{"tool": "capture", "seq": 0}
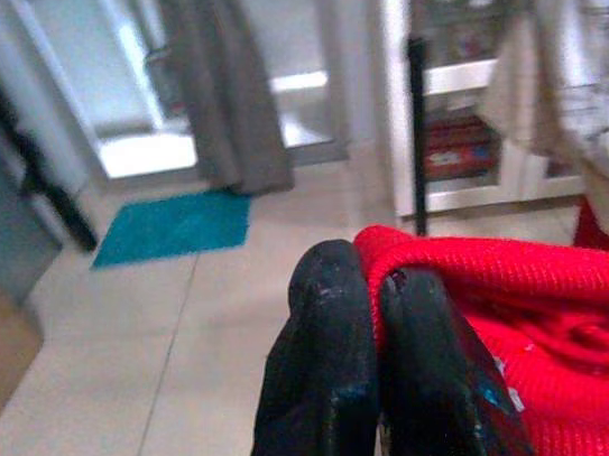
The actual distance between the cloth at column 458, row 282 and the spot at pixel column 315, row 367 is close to 3.4 centimetres.
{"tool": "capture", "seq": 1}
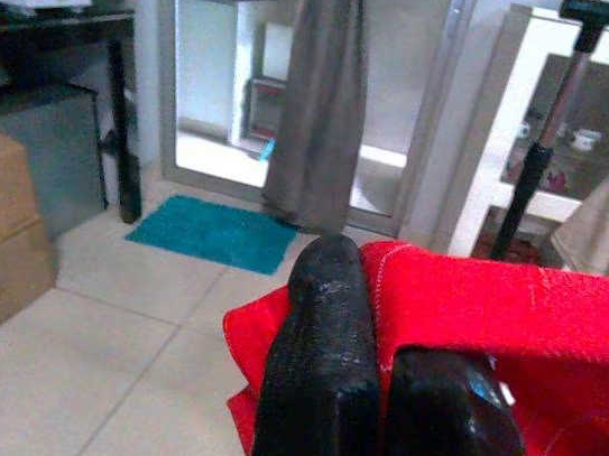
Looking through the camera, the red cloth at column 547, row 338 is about 5.9 centimetres away.
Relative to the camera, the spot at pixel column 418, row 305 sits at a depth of 6.4 centimetres.
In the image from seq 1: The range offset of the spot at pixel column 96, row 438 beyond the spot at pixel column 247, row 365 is 79.2 centimetres.
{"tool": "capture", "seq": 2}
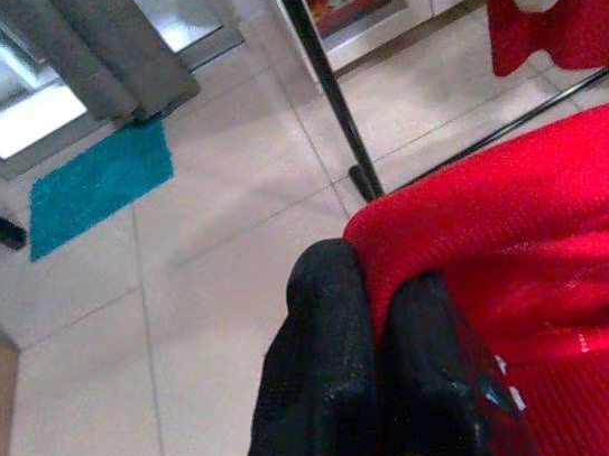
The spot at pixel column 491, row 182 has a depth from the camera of 7.4 centimetres.
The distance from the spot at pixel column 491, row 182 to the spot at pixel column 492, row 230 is 0.9 centimetres.
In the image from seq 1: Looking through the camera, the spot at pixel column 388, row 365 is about 6.1 centimetres away.
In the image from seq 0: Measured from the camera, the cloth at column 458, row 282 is 8.0 centimetres away.
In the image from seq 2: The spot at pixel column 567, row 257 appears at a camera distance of 9.3 centimetres.
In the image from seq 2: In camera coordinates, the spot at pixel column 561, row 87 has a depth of 94.3 centimetres.
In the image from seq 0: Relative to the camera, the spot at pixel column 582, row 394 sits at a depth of 8.4 centimetres.
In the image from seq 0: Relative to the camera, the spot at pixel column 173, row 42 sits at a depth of 120.2 centimetres.
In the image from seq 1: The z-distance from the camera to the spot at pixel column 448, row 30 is 127.2 centimetres.
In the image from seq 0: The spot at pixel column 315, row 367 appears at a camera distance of 6.0 centimetres.
